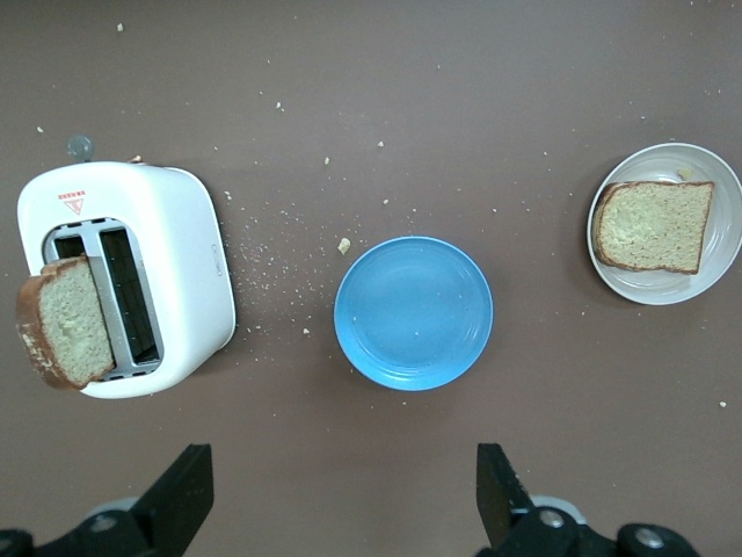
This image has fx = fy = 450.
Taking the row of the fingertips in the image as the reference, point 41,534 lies below it.
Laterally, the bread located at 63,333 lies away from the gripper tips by 24.6 centimeters to the left.
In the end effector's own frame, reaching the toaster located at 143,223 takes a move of 19.7 centimeters to the left, 9.5 centimeters up and 24.4 centimeters forward.
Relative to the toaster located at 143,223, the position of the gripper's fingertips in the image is lower.
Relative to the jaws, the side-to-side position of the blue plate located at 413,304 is 5.9 centimeters to the right.
